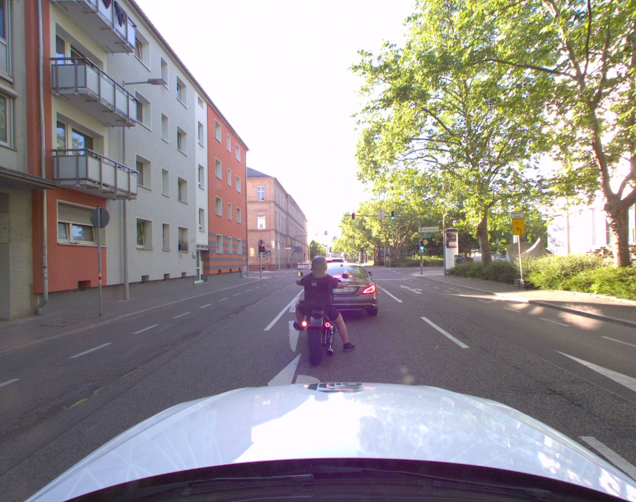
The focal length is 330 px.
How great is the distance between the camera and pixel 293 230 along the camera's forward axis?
223ft

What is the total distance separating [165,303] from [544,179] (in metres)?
19.2

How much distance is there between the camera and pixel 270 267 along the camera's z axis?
48.8 metres

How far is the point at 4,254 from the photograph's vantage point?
30.2 feet

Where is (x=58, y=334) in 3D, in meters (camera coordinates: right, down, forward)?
(-5.99, 1.93, 7.87)

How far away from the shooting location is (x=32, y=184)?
8914 mm

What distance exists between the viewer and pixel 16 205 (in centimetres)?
943

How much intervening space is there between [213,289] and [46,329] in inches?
381

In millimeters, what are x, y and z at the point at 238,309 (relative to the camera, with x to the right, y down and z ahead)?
(-2604, 1890, 10940)

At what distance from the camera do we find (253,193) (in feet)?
162

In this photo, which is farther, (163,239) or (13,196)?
(163,239)

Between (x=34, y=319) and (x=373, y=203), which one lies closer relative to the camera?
(x=34, y=319)

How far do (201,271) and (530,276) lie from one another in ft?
62.0

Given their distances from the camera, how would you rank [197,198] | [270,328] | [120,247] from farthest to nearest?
1. [197,198]
2. [120,247]
3. [270,328]

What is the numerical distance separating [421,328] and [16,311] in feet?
35.0

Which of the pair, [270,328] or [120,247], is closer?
[270,328]

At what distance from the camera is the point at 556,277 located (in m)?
12.7

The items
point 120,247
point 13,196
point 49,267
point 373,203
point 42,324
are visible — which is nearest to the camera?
point 42,324

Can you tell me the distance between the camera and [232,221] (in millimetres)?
27917

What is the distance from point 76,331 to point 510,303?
12.6 metres

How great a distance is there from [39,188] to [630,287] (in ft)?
56.3

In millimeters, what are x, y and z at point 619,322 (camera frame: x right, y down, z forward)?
(7210, 1695, 7598)

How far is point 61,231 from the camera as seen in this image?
11.2 meters
